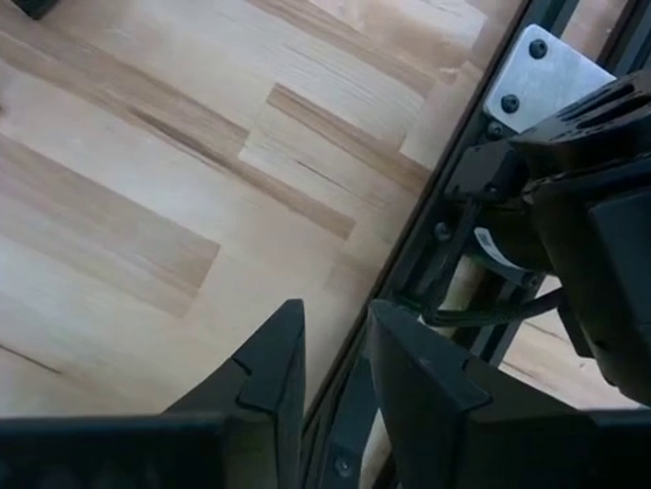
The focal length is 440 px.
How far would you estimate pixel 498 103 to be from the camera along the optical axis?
0.727 feet

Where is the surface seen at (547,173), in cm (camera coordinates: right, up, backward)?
(6.0, 1.9, -12.3)

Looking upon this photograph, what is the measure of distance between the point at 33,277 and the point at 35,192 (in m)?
0.04

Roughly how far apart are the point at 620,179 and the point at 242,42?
7.35 inches

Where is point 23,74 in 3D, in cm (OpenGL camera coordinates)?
(-14.6, 8.2, -20.5)

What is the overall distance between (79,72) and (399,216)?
178 millimetres

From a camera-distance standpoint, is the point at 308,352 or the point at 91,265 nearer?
the point at 91,265

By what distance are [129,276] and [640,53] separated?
0.984 ft

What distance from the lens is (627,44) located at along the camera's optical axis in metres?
0.25

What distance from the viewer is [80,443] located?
3.4cm

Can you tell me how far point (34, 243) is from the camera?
8.34 inches

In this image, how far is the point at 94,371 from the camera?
8.73 inches

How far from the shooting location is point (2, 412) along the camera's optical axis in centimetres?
21.5

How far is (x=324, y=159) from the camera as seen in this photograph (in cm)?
23.5

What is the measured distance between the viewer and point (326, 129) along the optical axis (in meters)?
0.23

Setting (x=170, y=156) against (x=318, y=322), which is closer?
(x=170, y=156)

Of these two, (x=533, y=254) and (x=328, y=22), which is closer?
(x=533, y=254)

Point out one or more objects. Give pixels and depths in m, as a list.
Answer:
- frame rail (415,273): 0.226 m
